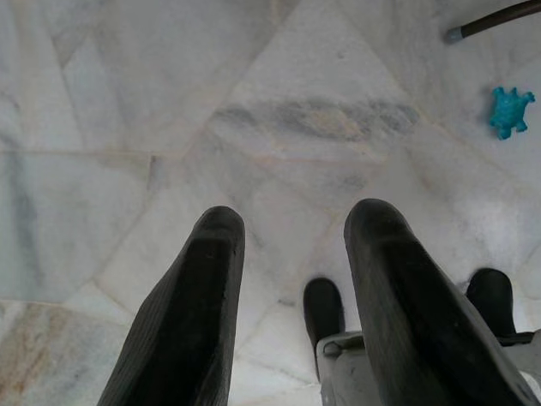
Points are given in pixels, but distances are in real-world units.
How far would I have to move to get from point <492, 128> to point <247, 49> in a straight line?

486 millimetres

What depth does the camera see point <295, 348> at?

644 millimetres

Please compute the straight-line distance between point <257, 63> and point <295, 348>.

550 millimetres

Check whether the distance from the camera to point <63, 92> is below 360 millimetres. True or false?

false

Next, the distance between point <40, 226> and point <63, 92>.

283 millimetres

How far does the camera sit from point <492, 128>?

629 millimetres

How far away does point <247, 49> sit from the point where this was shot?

689 millimetres

